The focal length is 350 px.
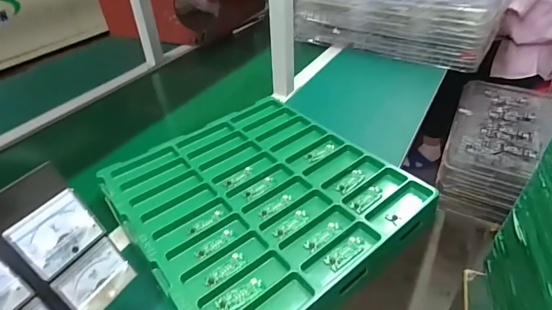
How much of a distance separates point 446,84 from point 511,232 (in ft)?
3.231

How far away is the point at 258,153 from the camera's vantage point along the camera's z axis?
0.598m

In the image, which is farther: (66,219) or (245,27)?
(245,27)

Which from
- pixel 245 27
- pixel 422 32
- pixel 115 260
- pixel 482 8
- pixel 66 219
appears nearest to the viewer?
pixel 66 219

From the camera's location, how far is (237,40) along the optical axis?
1233 millimetres

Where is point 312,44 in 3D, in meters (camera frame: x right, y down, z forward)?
(0.116, -0.355, 1.114)

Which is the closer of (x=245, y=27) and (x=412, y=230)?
(x=412, y=230)

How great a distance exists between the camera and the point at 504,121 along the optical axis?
91.7cm

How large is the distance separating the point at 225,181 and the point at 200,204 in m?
0.060

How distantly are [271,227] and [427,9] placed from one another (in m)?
0.770

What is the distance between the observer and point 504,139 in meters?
0.847

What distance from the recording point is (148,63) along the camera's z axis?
3.353 ft

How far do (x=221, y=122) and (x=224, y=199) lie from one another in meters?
0.216

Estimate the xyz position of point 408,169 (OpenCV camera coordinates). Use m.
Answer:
(0.665, 0.073, 1.735)

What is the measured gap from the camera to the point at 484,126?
902 mm

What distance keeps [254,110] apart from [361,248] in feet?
1.238

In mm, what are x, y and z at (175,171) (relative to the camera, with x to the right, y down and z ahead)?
(-166, 28, 572)

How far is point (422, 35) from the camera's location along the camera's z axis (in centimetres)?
94.0

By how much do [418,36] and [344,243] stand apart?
72.9cm

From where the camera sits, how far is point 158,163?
591mm

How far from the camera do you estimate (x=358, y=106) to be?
110.2 centimetres

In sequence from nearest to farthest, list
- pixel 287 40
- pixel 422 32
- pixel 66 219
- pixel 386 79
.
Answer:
1. pixel 66 219
2. pixel 287 40
3. pixel 422 32
4. pixel 386 79
